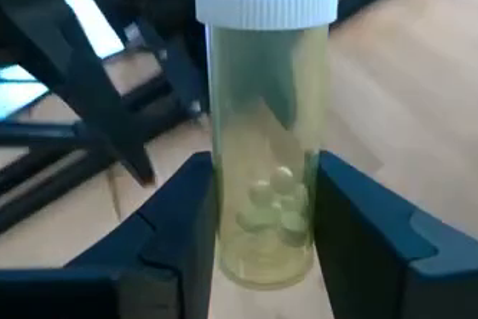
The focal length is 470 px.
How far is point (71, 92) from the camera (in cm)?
14.1
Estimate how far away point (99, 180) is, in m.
0.498
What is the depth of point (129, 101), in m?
0.542
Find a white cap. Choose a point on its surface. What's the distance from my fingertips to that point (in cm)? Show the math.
Where the fingertips would meet: pixel (266, 170), depth: about 10.9 cm
White cap: pixel (264, 3), depth: about 8.0 cm
Ahead = object depth - fingertip depth = 8.0 - 10.9 = -2.9 cm
Right of the fingertips: about -0.3 cm
Down from the fingertips: about -3.3 cm
Straight-line distance = sqrt(ahead^2 + right^2 + down^2) = sqrt((-2.9)^2 + (-0.3)^2 + (-3.3)^2) = 4.4 cm
